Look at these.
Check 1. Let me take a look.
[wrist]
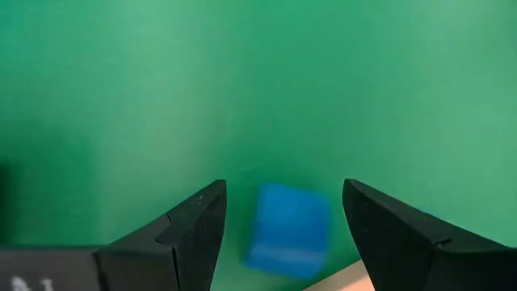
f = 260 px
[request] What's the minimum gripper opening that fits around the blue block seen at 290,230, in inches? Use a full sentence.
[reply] The real width of the blue block seen at 290,230 is roughly 1.4 inches.
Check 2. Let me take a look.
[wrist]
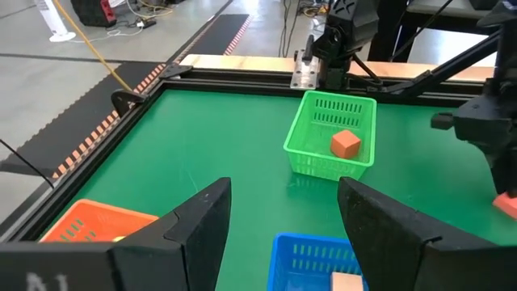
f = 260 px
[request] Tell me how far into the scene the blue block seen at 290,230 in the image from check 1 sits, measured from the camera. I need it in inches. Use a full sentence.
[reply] The blue block seen at 290,230 in the image from check 1 sits 4.7 inches from the camera.
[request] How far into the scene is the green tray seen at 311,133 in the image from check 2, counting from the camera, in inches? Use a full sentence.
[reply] The scene depth at the green tray seen at 311,133 in the image from check 2 is 17.3 inches.
